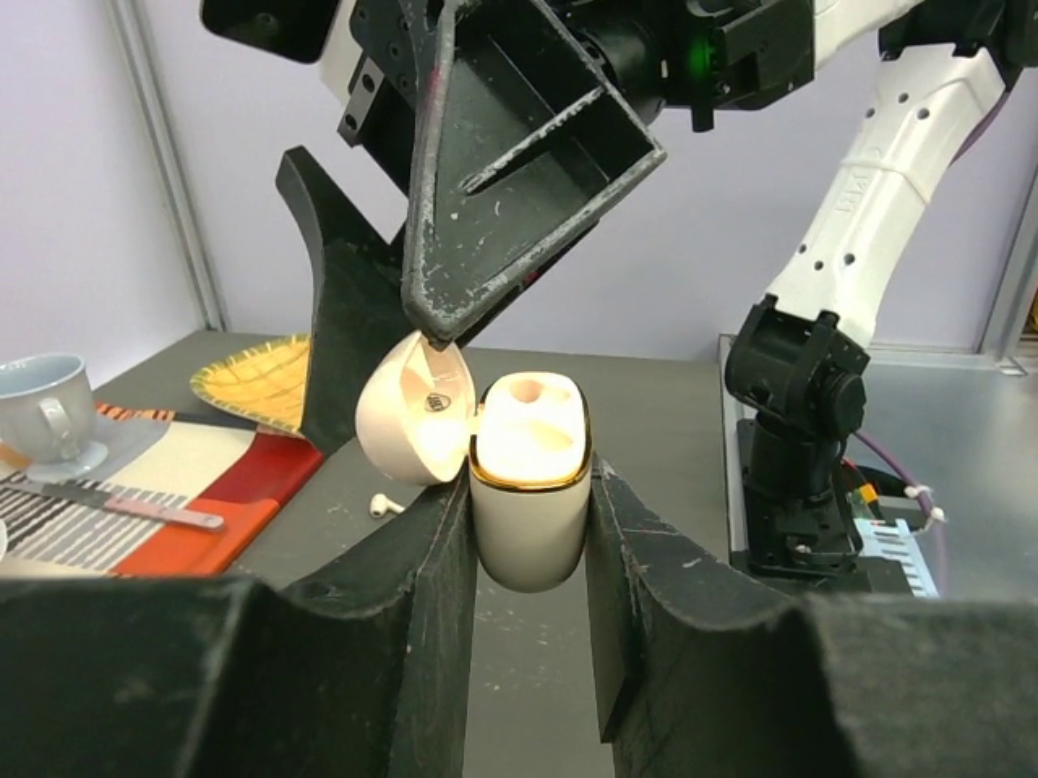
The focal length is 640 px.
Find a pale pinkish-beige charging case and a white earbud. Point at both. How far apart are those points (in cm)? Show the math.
Pale pinkish-beige charging case: pixel (524, 438), depth ≈ 11.6 cm
White earbud: pixel (383, 501), depth ≈ 52.4 cm
Gap across the image ≈ 14.5 cm
Depth gap = 52.4 - 11.6 = 40.8 cm
Total distance = sqrt(gap across the image^2 + depth gap^2) = sqrt(14.5^2 + 40.8^2) = 43.3 cm
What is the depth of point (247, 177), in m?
0.82
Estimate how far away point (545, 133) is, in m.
0.15
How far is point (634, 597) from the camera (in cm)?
7.5
